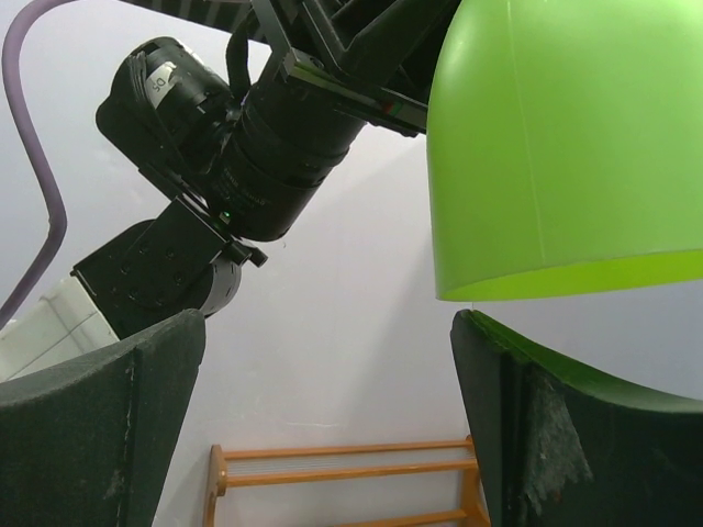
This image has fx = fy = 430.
depth of the spot at pixel 374,439
(A) 76.7 centimeters
(B) 35.9 centimeters
Answer:
A
Say how much deeper the spot at pixel 379,404 sits than the spot at pixel 560,256.
(A) 146.8 centimeters
(B) 69.3 centimeters
Answer:
B
Need the closer of the spot at pixel 570,32 and the spot at pixel 274,388 to the camera.
(A) the spot at pixel 274,388
(B) the spot at pixel 570,32
Answer:
B
